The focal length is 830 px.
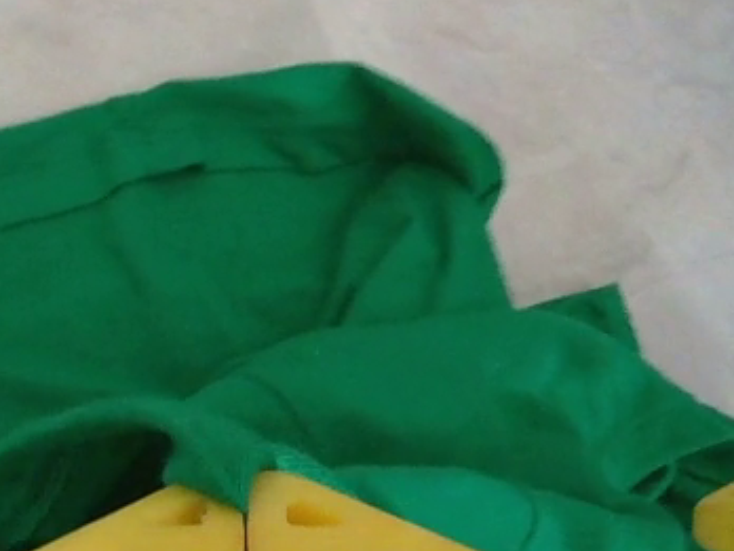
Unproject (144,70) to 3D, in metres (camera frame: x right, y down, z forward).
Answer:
(-0.094, -0.087, 0.338)

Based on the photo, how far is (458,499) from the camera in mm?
249

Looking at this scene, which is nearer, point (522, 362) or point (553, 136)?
point (522, 362)

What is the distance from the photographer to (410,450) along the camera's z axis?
26.6cm

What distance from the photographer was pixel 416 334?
11.48 inches

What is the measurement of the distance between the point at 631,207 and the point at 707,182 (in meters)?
0.085

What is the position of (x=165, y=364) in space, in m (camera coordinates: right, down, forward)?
(-0.071, 0.031, 0.287)

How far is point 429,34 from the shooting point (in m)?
0.454

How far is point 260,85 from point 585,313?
189mm

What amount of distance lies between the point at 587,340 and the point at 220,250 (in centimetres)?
14.5

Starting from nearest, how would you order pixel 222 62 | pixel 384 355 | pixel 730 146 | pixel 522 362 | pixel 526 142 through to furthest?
1. pixel 384 355
2. pixel 522 362
3. pixel 222 62
4. pixel 526 142
5. pixel 730 146

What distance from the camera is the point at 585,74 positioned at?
52.2cm

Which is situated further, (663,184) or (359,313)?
(663,184)

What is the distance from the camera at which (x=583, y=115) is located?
503 millimetres

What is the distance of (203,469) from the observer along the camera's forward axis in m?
0.084

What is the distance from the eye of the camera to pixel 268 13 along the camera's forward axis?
393mm

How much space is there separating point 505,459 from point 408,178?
0.417ft

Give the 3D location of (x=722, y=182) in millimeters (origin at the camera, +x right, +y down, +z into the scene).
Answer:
(222, -60, 558)

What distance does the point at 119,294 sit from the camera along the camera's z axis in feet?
0.949

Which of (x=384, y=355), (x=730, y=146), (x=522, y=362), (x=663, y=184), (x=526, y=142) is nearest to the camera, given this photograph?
(x=384, y=355)

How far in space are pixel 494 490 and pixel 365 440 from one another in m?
0.040

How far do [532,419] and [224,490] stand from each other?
228 mm
